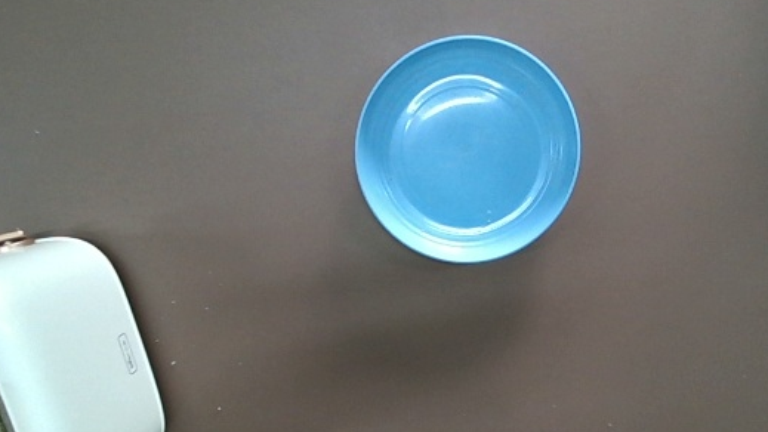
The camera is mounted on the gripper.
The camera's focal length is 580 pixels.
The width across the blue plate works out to 19.9 centimeters.
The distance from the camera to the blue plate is 52.4 centimeters.
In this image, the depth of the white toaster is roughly 42.8 centimeters.
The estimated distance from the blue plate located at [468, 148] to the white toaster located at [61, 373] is 37.7 centimeters.
